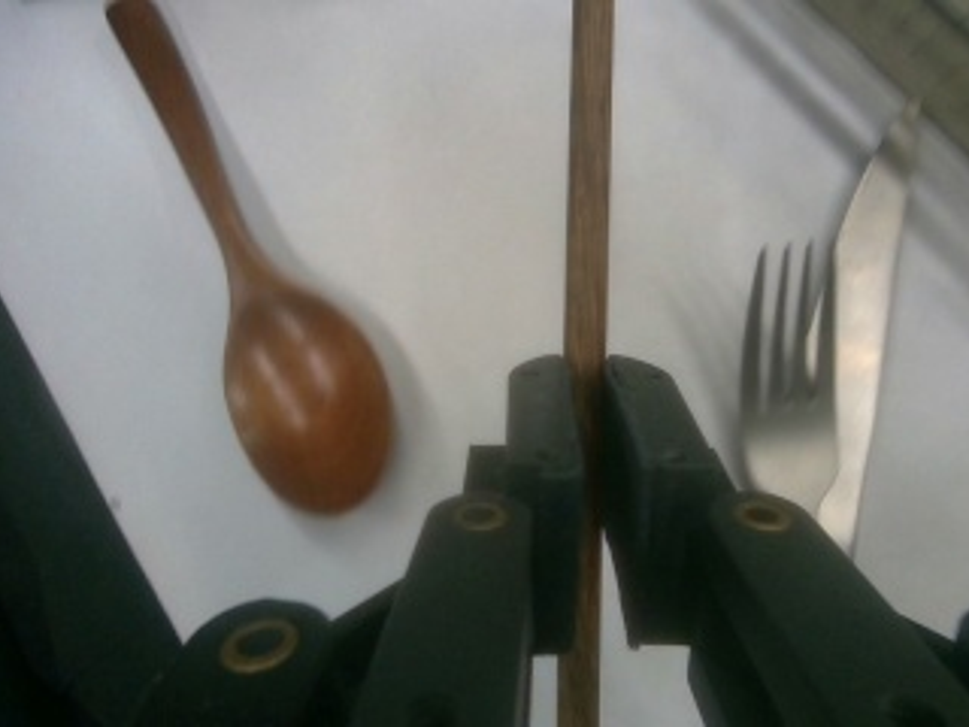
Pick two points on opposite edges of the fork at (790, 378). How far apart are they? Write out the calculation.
True size: about 2.2 cm
Edge pixels: (742, 380), (833, 378)
Size in the image = sqrt((833 - 742)^2 + (380 - 378)^2) = 91 px
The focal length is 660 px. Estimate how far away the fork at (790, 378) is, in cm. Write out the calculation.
Distance from the camera = focal length * true size / size in the image = 660 * 2.2 / 91 = 16.0 cm
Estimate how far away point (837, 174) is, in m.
0.18
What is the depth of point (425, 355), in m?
0.18
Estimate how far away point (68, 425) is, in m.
0.19
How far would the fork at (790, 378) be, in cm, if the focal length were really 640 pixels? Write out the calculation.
Distance from the camera = focal length * true size / size in the image = 640 * 2.2 / 91 = 15.5 cm
